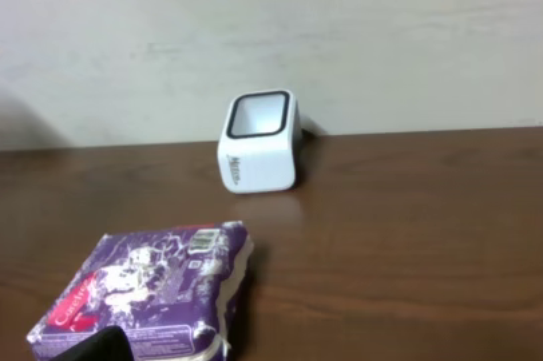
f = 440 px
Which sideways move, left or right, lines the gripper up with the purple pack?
left
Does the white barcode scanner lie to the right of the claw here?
No
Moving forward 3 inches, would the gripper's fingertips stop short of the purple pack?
Yes
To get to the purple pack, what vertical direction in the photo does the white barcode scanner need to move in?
down
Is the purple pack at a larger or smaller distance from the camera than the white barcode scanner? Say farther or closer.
closer
